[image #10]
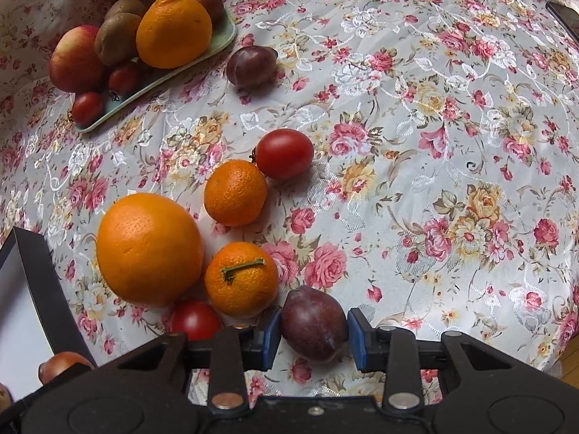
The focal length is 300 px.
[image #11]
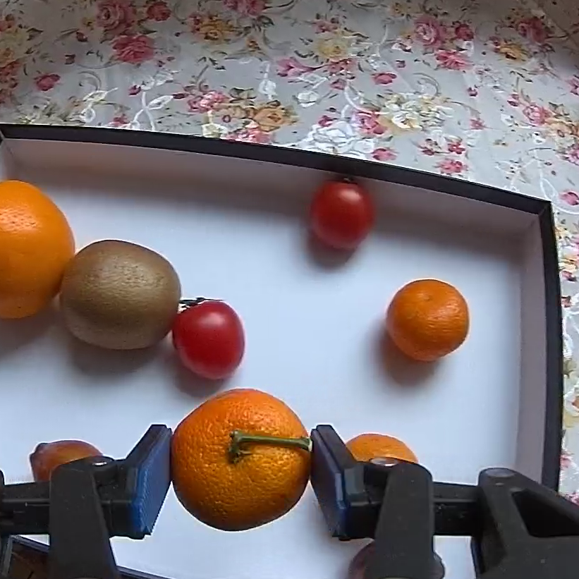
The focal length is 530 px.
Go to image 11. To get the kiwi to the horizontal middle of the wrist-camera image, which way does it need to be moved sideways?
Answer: right
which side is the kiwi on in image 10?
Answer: left
